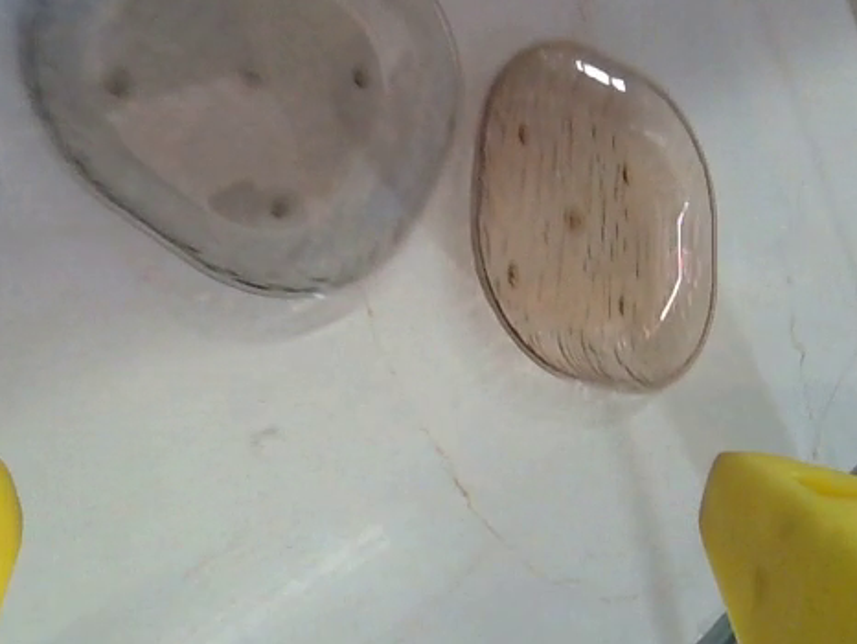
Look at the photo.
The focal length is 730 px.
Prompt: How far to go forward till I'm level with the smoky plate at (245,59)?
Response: 0.182 m or so.

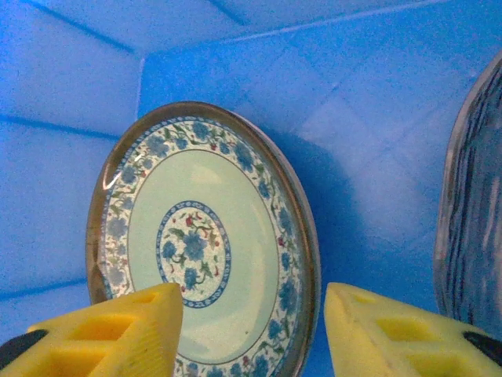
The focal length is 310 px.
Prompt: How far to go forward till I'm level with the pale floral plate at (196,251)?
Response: 0.054 m or so.

